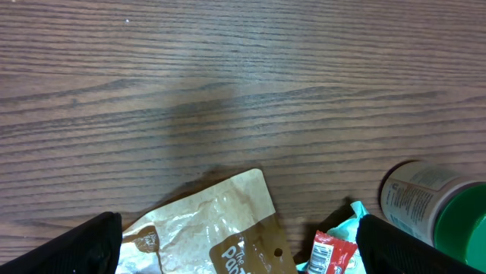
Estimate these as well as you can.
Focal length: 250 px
### How much more must the gripper move forward for its fingers to be level with the pale green packet near column 345, row 232? A rough figure will do.
8 centimetres

### In the camera's picture, would you move the gripper up or down to point at the barcode near column 321, row 255?
down

### For the next grasp on the crinkled plastic bag near column 213, row 233, shift left or shift right?
left

### Which way and how far, horizontally and vertically, to line the fingers up with the dark green ribbed cap near column 459, row 231? A rough figure will do.
right: 14 centimetres, then down: 5 centimetres

### The pale green packet near column 345, row 232, left or right of the fingertips, and how much? A rough figure will do.
right: 9 centimetres

### Lateral shift needed to align the end effector with the barcode near column 321, row 255? A rough figure will do.
right: 7 centimetres

### How far is the dark green ribbed cap near column 459, row 231 beyond where the jaws currently end, along the gripper axis? A rough figure will do.
4 centimetres

